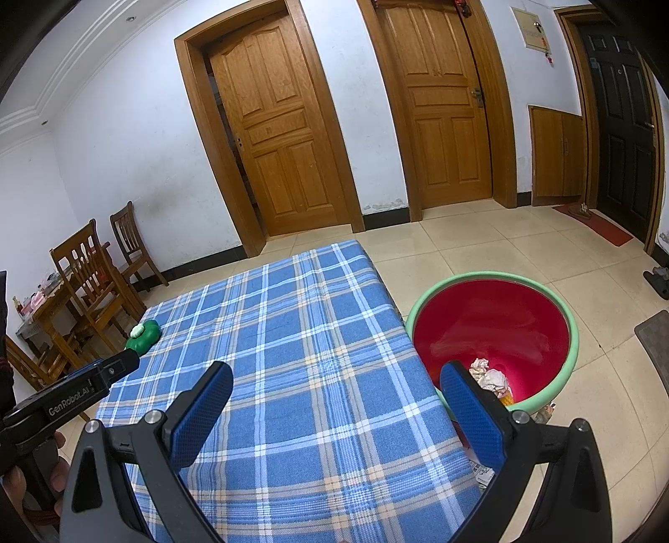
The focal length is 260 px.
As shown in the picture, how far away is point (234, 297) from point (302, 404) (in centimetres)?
29.3

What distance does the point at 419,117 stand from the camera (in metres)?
1.55

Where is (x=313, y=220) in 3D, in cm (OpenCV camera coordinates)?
(-18.4, -59.1, 211.9)

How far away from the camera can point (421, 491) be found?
14.7 centimetres

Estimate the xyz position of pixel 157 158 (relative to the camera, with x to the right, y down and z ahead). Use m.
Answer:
(-1.449, -1.071, 1.502)

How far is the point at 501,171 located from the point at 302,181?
1.67 m

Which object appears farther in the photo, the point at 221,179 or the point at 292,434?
the point at 221,179

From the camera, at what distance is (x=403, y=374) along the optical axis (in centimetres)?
24.7

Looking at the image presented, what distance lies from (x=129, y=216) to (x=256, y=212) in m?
1.25

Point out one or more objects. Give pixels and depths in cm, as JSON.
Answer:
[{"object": "glossy beige floor tiles", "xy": [481, 246], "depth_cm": 137.4}, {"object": "trash", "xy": [489, 378], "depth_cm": 41.2}]

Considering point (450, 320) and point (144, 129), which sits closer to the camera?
point (450, 320)

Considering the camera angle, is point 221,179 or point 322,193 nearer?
point 221,179

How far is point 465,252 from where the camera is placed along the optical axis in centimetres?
136.4

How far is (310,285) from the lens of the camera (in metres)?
0.43

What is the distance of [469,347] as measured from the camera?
45.8cm

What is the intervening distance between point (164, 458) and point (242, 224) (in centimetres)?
205.3

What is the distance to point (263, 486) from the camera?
0.18m

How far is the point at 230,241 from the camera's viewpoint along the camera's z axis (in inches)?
78.49
